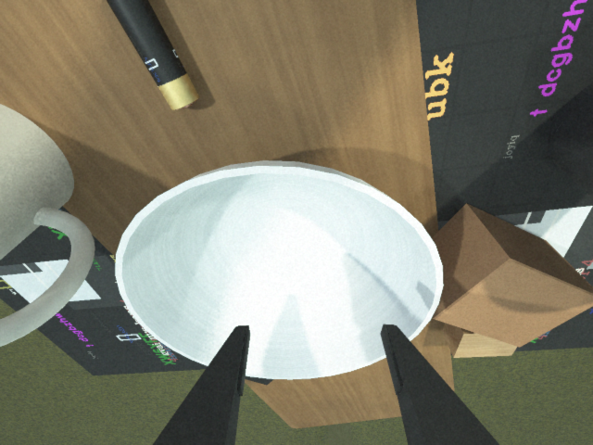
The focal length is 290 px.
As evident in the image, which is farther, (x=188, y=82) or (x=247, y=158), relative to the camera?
(x=247, y=158)

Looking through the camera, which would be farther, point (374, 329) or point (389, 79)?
point (374, 329)

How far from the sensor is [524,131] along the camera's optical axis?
0.151m

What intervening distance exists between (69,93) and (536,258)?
0.834ft

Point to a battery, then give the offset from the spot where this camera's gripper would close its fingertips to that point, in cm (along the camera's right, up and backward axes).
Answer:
(156, 51), offset (-6.5, 11.4, 0.1)

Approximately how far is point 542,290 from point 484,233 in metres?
0.041

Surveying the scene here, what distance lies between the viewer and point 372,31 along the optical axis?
126 millimetres

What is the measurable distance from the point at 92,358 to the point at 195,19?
1.096 ft

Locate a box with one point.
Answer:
(504,279)

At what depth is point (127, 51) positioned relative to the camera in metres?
0.132

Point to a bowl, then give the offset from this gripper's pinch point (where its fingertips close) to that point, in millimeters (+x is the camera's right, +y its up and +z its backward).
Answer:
[279, 268], offset (-20, 11, -90)

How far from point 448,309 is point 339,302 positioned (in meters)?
0.071

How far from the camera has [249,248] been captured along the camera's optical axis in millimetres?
199

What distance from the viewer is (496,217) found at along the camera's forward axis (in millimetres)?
183

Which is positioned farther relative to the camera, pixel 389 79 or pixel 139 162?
pixel 139 162

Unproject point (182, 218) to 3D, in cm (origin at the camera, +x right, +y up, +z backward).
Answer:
(-6.2, 0.2, -15.9)

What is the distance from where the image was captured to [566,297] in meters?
0.156

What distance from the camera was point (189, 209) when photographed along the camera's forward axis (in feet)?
0.514

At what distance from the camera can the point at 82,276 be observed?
0.140 metres

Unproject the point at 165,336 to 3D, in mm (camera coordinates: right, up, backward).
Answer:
(-79, -68, -176)
